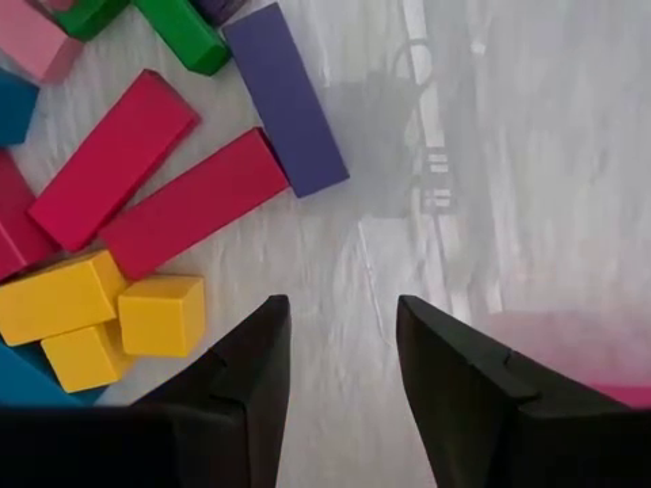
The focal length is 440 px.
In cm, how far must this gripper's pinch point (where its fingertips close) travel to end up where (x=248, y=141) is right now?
10.5

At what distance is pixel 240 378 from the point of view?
6.6 cm

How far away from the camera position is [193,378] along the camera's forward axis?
2.52 inches

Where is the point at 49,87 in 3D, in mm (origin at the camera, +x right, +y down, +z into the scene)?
(-130, -74, 196)

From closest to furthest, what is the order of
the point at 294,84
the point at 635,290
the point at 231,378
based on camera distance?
the point at 231,378 → the point at 294,84 → the point at 635,290

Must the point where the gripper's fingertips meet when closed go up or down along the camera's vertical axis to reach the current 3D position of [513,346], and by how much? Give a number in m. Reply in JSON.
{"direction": "down", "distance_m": 0.032}

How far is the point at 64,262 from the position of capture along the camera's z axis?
20.0cm

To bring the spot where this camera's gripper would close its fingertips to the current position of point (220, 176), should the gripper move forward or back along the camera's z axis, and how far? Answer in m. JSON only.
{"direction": "forward", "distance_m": 0.080}

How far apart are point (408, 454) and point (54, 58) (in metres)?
0.261

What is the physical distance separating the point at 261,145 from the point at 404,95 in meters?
0.066

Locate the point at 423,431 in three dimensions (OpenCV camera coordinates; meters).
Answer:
(0.019, 0.038, 0.089)

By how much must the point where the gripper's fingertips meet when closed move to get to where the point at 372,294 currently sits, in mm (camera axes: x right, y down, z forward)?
(20, 6, 108)

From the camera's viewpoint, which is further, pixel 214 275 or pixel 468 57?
pixel 214 275

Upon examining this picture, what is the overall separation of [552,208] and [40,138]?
0.243 metres

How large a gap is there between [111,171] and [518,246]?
0.189 m

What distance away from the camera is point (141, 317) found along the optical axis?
0.629 feet

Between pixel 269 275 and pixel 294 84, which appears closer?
pixel 294 84

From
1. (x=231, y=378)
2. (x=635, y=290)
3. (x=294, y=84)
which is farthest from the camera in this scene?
(x=635, y=290)

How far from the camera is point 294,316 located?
0.727 feet

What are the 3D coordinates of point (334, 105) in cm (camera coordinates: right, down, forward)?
(0.3, -6.2, 19.6)

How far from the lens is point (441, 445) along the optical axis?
8.2 cm

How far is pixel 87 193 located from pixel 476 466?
7.47 inches

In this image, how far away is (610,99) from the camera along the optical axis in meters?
0.193

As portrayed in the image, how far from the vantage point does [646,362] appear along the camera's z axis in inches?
8.81

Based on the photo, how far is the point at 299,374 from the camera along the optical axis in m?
0.230

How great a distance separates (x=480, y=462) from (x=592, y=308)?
18.0cm

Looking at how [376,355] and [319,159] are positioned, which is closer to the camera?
[319,159]
